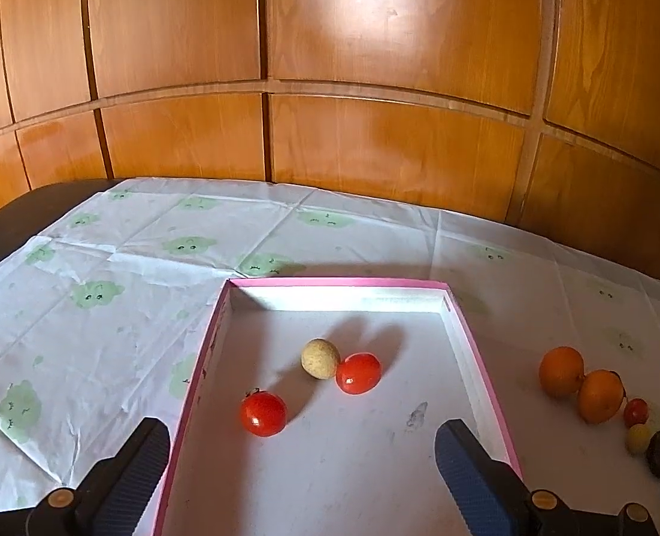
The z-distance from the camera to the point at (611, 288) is 38.4 cm.
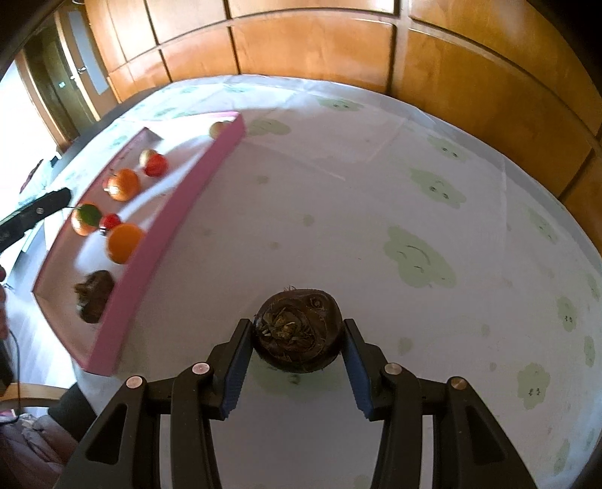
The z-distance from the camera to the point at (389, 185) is 19.9 cm.
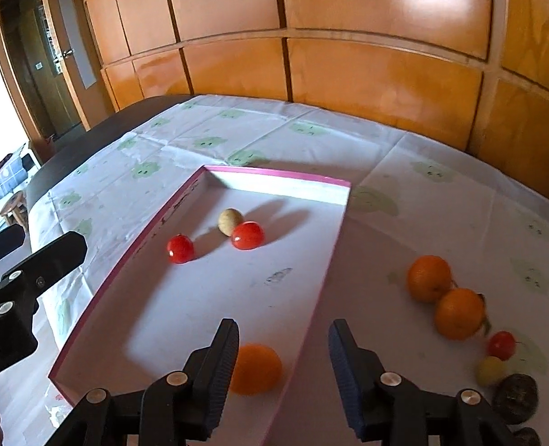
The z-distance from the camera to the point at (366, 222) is 27.6 cm.
